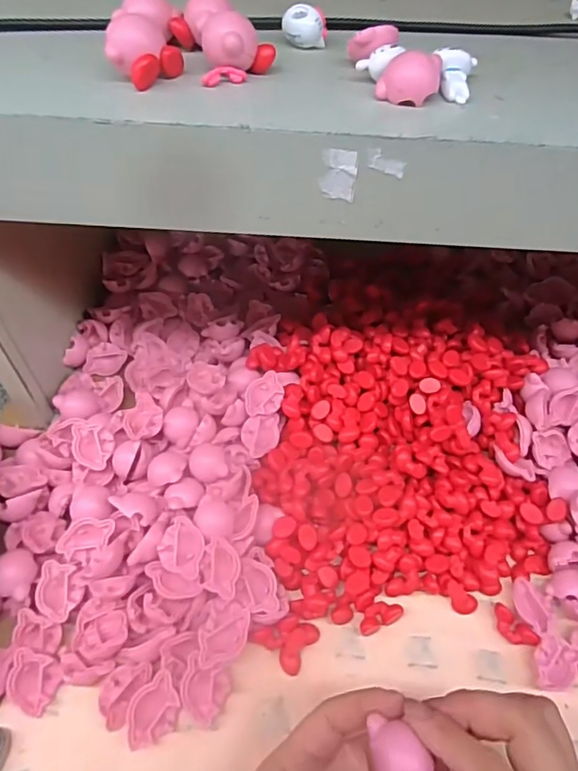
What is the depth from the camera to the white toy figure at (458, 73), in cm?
27.3
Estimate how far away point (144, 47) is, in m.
0.246
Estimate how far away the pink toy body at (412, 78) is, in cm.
26.5
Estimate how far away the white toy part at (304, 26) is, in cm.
30.7
